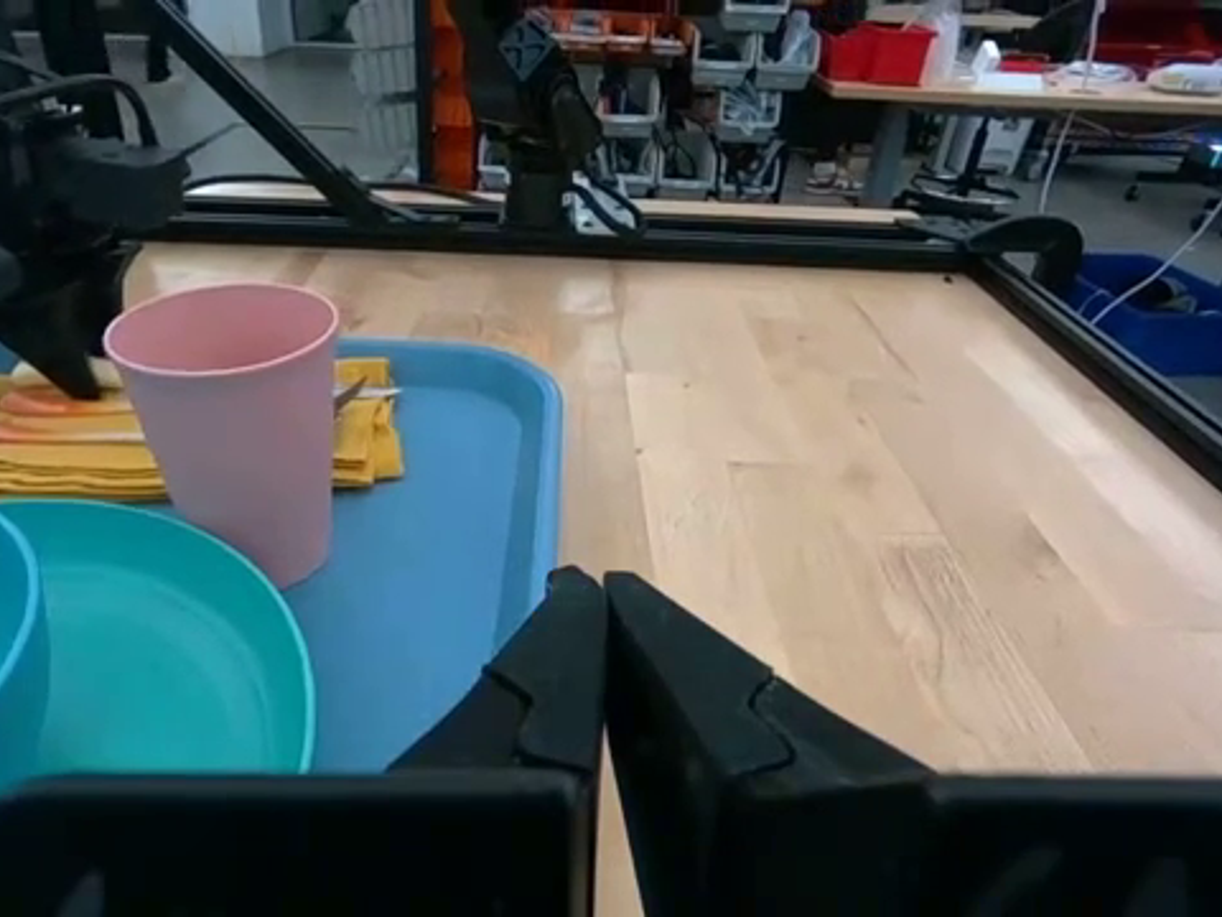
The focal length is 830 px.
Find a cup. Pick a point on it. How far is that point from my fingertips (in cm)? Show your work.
Where the fingertips would meet: at (594, 605), depth ≈ 10.9 cm
Cup: at (248, 459), depth ≈ 30.5 cm
Forward = object depth − fingertip depth = 30.5 − 10.9 = 19.6 cm
Right of the fingertips ≈ -10.9 cm
Down from the fingertips ≈ -2.0 cm
Distance = √(forward² + right² + down²) = √(19.6² + (-10.9)² + (-2.0)²) = 22.5 cm
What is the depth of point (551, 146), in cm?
66.4
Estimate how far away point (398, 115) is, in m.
2.779
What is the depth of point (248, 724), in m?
0.276
